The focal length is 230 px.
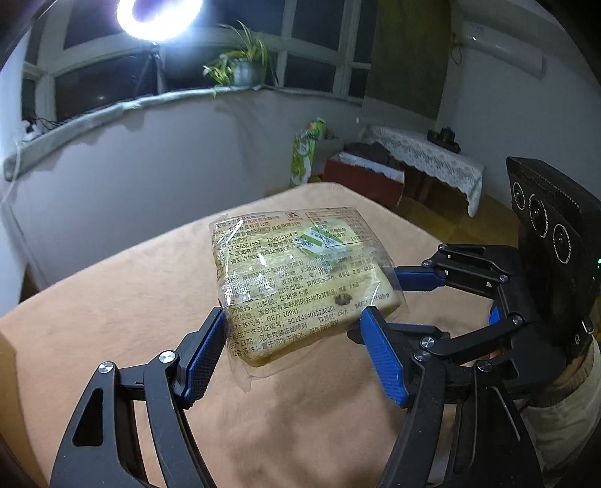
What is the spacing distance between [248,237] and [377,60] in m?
1.276

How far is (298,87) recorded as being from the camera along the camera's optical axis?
153.0 cm

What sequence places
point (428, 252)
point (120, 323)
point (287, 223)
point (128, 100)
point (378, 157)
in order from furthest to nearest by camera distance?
point (378, 157) → point (128, 100) → point (428, 252) → point (120, 323) → point (287, 223)

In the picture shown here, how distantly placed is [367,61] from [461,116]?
1041 millimetres

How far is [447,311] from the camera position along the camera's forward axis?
24.4 centimetres

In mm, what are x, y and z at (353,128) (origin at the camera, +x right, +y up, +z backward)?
(306, 655, -1096)

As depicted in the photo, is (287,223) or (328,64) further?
(328,64)

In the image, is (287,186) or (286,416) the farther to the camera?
(287,186)

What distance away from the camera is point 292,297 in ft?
0.379

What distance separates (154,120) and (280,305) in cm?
67.7

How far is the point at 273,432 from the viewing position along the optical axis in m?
0.136

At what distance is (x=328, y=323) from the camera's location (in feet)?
0.374

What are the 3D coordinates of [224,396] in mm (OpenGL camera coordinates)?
(-59, -120, -154)

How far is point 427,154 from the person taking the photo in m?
0.967

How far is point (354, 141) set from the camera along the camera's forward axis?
1148mm

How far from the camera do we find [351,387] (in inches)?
6.75

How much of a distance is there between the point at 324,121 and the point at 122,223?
86.3 centimetres
